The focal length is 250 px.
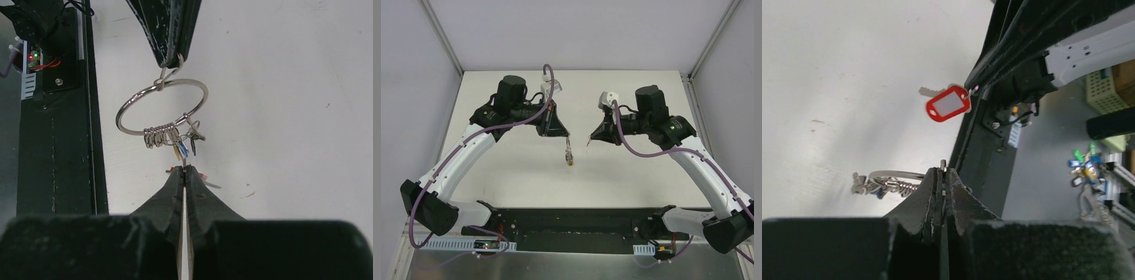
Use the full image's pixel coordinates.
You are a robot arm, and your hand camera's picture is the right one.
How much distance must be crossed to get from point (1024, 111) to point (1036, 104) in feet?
0.42

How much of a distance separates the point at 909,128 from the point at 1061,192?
43.7 centimetres

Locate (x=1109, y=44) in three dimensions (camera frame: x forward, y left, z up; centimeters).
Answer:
(41.9, -26.7, 15.8)

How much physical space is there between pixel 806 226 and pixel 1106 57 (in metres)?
0.51

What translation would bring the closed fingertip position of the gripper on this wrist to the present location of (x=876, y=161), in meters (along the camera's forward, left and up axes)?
(0.262, 0.116, -0.016)

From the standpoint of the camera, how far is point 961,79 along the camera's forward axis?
1.781ft

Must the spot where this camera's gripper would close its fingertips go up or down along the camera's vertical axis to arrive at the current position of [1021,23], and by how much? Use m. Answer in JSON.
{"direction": "up", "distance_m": 0.089}

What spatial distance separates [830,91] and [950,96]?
11.13 inches

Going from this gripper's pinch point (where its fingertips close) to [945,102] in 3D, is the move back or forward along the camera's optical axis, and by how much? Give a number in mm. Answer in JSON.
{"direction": "forward", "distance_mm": 43}

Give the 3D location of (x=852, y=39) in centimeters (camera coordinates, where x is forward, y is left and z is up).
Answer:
(43.3, 16.5, 17.3)

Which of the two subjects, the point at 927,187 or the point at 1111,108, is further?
the point at 1111,108

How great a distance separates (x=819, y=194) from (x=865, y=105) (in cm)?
15.5

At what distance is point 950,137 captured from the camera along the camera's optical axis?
0.50 m

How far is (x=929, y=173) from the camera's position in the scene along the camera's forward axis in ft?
0.42

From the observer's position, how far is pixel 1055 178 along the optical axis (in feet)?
2.12

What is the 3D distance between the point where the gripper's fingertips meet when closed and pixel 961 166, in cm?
35.2

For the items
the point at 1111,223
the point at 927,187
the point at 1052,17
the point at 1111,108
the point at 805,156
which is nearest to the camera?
the point at 927,187

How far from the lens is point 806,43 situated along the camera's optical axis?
39.2 centimetres

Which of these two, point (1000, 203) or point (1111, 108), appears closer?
point (1000, 203)

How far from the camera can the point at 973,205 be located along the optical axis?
0.09m

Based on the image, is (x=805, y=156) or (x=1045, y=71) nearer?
(x=805, y=156)

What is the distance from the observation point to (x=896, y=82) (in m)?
0.46

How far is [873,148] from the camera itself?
1.357 feet

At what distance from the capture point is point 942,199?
0.10 meters

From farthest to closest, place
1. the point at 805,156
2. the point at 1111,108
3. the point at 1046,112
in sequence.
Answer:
the point at 1111,108
the point at 1046,112
the point at 805,156

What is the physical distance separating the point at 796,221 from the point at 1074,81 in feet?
2.91

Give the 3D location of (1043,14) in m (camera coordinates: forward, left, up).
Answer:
(0.145, -0.054, 0.072)
